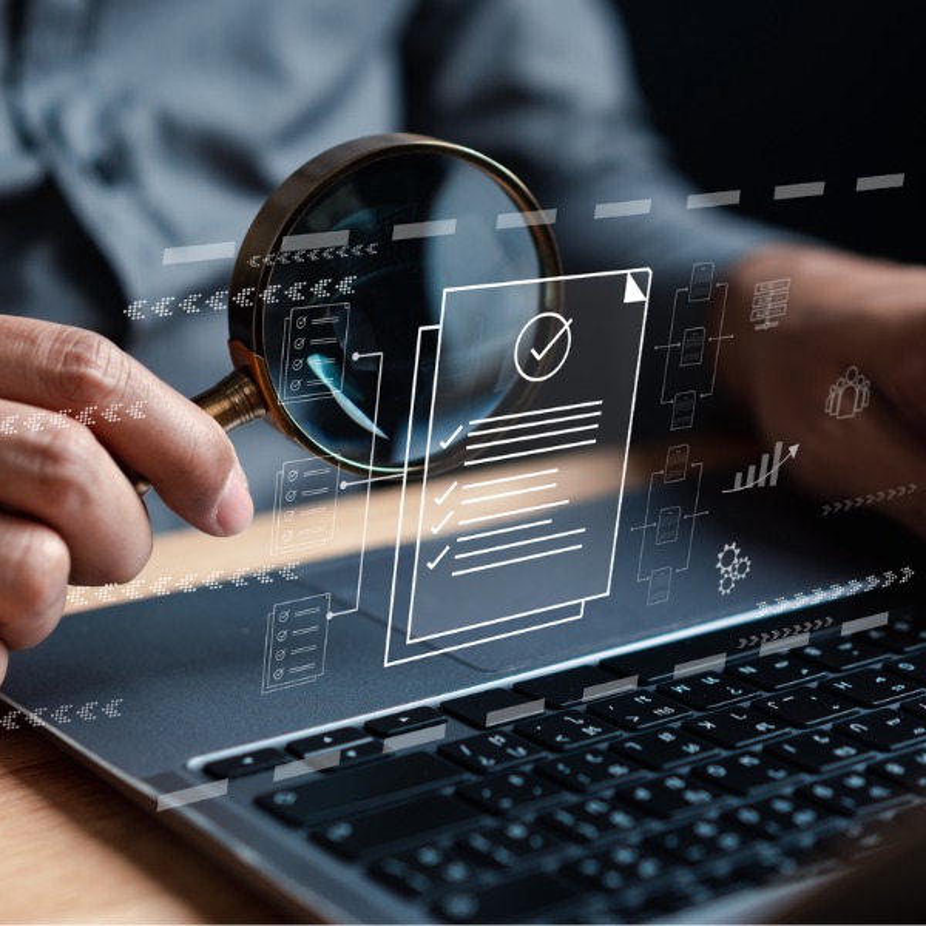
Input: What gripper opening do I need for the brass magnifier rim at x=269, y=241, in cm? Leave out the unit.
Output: 7.9
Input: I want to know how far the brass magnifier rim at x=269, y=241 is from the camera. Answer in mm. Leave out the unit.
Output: 420
